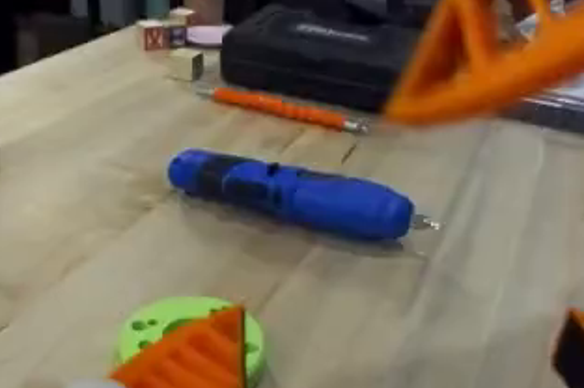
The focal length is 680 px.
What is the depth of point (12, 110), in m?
0.720
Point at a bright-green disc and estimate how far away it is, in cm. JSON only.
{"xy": [174, 306], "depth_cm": 43.3}
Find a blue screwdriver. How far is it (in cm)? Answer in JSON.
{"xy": [349, 206], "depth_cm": 52.7}
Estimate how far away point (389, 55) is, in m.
0.780
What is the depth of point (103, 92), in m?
0.780
